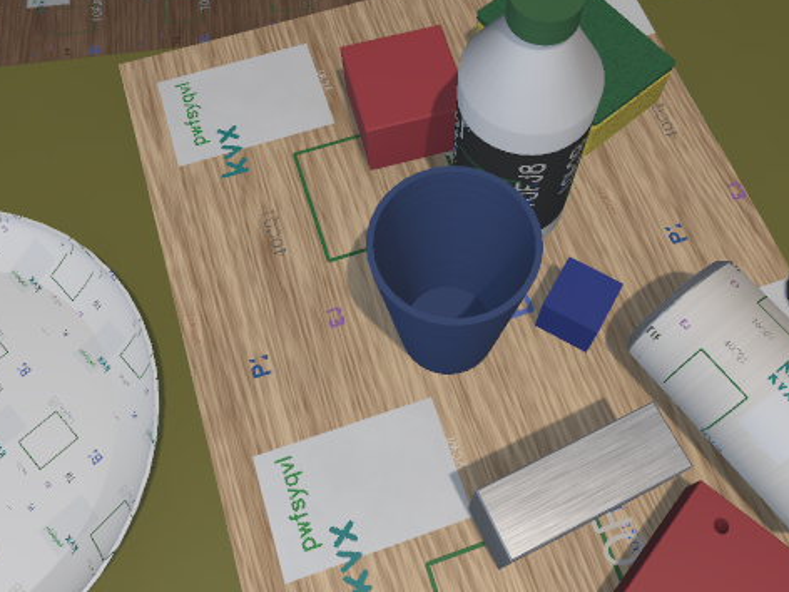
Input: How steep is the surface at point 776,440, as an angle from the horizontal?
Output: 44°
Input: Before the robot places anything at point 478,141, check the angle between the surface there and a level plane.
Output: 90°
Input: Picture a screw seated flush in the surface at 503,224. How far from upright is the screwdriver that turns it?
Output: 84°
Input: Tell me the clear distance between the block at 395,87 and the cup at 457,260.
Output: 7.5 cm
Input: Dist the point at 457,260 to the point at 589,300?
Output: 6.9 cm
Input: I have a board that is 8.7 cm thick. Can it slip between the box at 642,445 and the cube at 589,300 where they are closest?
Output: no
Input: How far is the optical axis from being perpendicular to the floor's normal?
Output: 68°
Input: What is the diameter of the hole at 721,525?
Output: 0.7 cm
